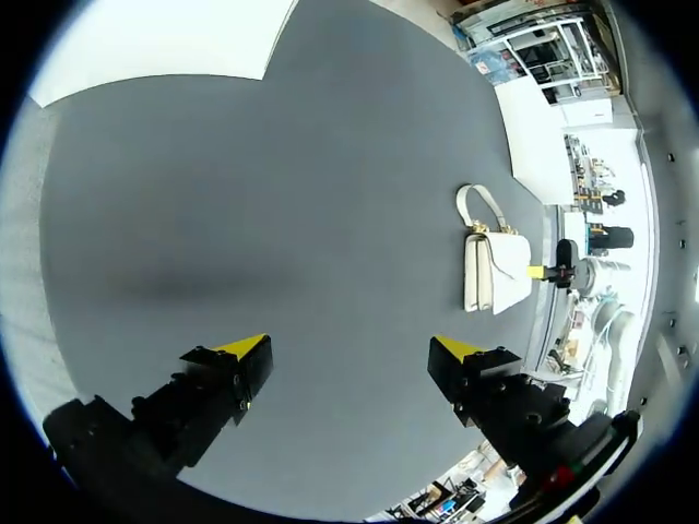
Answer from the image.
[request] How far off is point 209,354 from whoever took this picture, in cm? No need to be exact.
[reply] ~7 cm
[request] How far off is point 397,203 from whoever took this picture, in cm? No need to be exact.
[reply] ~28 cm
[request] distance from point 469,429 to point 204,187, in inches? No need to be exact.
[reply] ~33 in
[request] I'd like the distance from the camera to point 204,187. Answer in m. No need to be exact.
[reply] ~0.18 m
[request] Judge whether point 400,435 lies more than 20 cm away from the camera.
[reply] yes
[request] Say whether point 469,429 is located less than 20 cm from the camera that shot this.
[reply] no
